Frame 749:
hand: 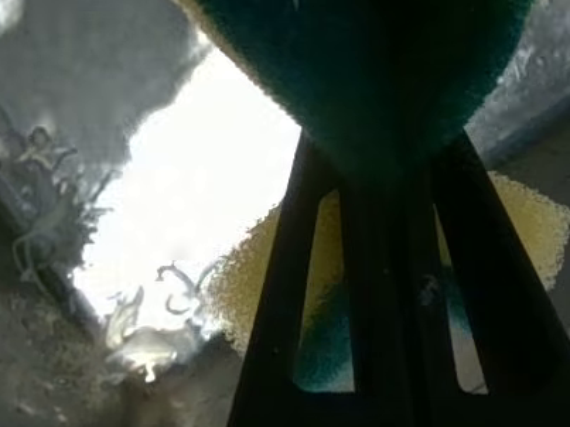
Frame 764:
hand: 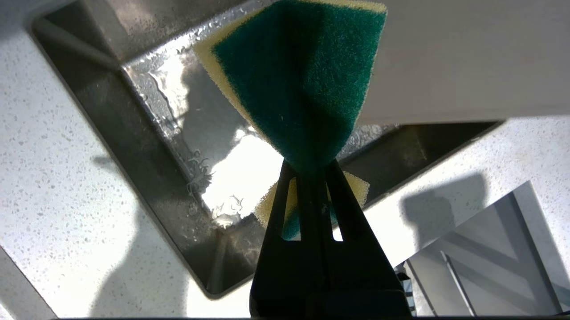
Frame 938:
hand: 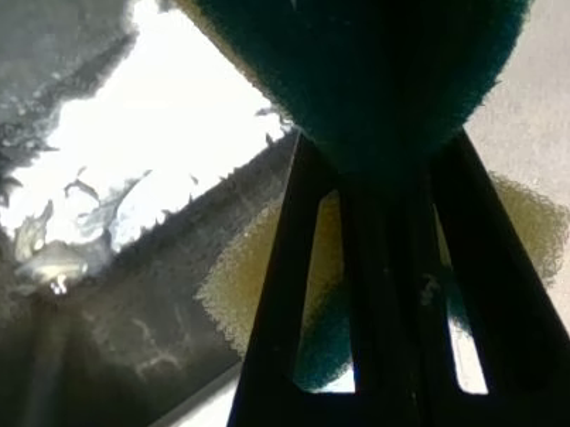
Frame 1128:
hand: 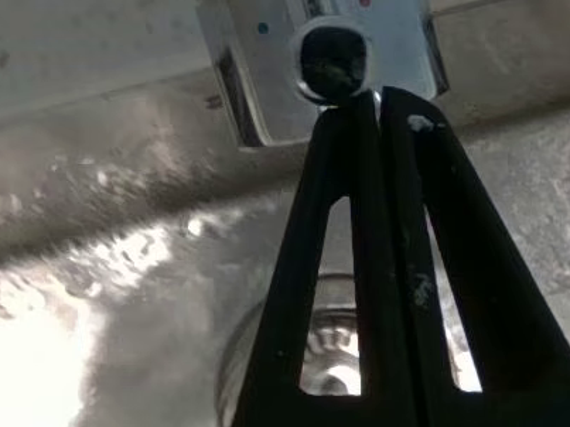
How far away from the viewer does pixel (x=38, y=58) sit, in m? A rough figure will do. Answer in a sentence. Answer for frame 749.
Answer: The camera's distance to pixel (x=38, y=58) comes out to 0.50 meters.
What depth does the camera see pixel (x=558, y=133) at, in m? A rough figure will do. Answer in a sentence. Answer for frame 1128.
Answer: The camera sees pixel (x=558, y=133) at a depth of 0.40 meters.
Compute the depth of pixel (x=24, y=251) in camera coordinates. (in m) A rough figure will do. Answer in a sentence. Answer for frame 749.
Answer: The distance from the camera to pixel (x=24, y=251) is 0.52 meters.
